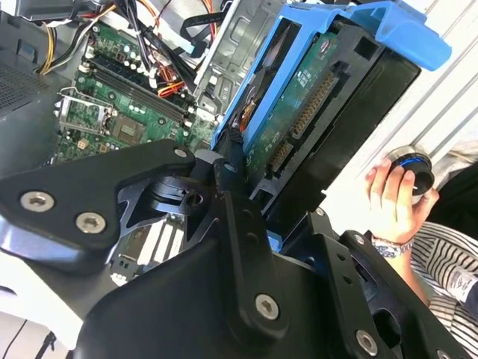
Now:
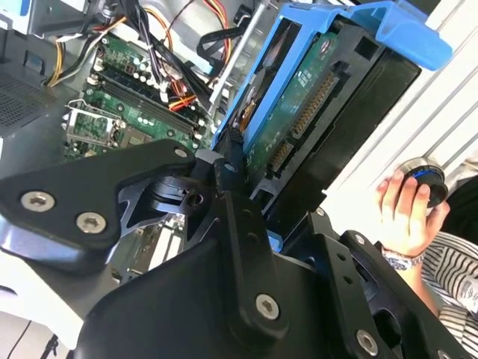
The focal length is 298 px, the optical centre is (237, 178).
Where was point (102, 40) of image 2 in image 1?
[93, 28]
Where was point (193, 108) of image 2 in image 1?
[182, 95]
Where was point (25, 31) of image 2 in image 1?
[13, 13]
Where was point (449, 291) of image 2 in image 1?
[439, 281]
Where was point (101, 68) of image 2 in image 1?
[92, 56]
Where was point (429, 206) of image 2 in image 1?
[416, 192]
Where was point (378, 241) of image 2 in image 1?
[368, 231]
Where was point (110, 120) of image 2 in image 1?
[102, 108]
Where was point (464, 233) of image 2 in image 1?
[455, 224]
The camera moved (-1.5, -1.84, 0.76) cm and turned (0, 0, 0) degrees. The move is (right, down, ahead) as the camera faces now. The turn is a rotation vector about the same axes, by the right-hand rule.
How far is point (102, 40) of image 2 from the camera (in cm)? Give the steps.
Match in image 1: (93, 28)
Lens distortion: small
Without the rotation = (93, 28) rotated by (0, 0, 0) degrees = (93, 28)
Disparity in y = 28 - 40 = -12 px
Pixels from centre = 28 - 178 = -150 px
Depth = (focal length · move down - pixels from centre · move ahead) / disparity = (298 · (-1.84) - (-150) · 0.76) / (-12) = (-548.32 - (-114)) / (-12) = -434.32 / (-12) = 36.2 cm
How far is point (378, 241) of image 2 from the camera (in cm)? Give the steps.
Match in image 1: (368, 231)
Lens distortion: small
Without the rotation = (368, 231) rotated by (0, 0, 0) degrees = (368, 231)
Disparity in x = 368 - 378 = -10 px
Pixels from centre = 368 - 237 = 131 px
Depth = (focal length · move right - pixels from centre · move ahead) / disparity = (298 · (-1.5) - 131 · 0.76) / (-10) = (-447 - 99.56) / (-10) = -546.56 / (-10) = 54.7 cm
